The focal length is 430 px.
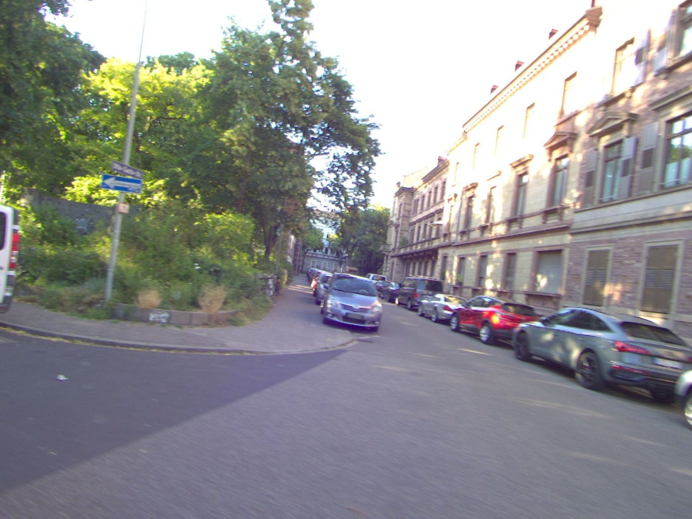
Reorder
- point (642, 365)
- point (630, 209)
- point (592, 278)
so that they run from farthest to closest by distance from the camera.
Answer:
point (592, 278) > point (630, 209) > point (642, 365)

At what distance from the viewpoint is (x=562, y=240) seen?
1868 cm

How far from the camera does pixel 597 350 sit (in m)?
8.81

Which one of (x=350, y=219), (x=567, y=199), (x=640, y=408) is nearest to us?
(x=640, y=408)

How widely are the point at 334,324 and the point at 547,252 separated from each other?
1189cm

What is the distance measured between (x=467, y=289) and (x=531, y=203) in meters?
8.02

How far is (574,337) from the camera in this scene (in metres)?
9.67

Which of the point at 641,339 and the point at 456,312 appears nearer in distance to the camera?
the point at 641,339

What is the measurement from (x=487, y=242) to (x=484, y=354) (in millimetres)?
15523

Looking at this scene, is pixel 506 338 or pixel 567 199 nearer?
pixel 506 338

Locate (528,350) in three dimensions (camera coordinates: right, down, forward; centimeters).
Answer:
(486, 234, 1147)

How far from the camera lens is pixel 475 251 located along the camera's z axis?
2786 centimetres

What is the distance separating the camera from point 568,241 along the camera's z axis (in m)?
18.3

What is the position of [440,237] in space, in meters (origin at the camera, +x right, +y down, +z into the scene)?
(7.85, -1.78, 35.92)

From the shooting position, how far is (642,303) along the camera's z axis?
1407 cm

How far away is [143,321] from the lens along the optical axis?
28.1ft

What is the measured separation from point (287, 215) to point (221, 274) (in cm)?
599

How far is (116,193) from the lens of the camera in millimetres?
8636

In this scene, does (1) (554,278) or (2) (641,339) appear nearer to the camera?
(2) (641,339)

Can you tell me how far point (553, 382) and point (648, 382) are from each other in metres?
1.59

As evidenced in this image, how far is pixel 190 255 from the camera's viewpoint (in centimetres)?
1255

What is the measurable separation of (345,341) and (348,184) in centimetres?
1285

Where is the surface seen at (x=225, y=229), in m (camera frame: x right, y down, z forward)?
(-4.50, -1.07, 15.86)
